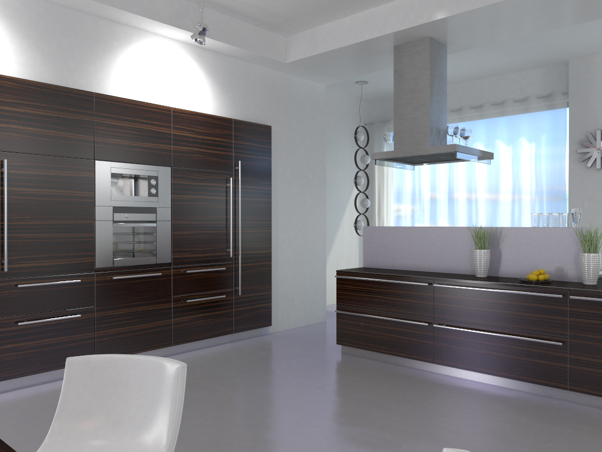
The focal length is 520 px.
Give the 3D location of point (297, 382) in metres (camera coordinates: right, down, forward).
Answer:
(-0.03, 1.31, 4.37)

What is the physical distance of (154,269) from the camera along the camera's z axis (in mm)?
5084

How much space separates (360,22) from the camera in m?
5.36

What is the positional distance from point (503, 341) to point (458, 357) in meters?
0.43

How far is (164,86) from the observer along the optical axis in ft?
17.2

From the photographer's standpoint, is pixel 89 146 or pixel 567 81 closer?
pixel 89 146

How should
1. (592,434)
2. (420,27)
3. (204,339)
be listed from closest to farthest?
(592,434)
(420,27)
(204,339)

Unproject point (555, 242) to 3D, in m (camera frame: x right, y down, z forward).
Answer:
(2.13, 0.14, 4.37)

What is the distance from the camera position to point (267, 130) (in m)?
6.19

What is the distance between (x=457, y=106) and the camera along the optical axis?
8.16 metres

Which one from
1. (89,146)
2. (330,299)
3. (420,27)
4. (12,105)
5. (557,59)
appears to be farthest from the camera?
(330,299)

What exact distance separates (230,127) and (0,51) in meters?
2.32

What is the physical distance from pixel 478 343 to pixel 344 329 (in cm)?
141

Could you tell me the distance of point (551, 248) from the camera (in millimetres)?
4390

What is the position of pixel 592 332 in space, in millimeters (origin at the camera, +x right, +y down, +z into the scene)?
(2104, 765, 3759)

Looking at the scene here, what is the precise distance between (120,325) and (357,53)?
3737 mm

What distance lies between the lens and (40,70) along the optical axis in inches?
171

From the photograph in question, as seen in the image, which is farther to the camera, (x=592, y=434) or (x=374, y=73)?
(x=374, y=73)

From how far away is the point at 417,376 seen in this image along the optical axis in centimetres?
453

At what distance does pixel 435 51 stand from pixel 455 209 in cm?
336

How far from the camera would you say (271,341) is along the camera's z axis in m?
5.91

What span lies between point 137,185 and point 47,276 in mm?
1269

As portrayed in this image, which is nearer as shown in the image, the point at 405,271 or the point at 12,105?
the point at 12,105
